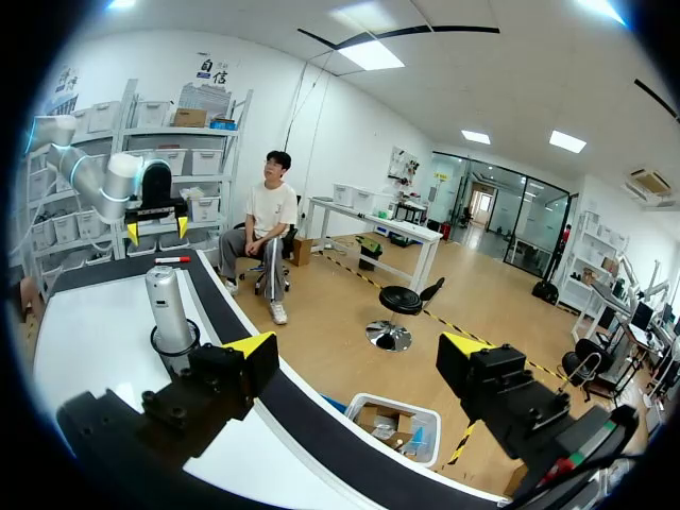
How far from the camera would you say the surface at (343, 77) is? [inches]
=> approx. 106 inches
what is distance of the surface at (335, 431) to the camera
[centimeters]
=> approx. 26 centimeters
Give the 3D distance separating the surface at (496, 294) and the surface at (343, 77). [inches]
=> approx. 162 inches
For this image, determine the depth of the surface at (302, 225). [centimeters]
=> approx. 323 centimeters
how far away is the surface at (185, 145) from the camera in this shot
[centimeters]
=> approx. 148 centimeters
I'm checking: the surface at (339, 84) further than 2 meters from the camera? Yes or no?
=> yes
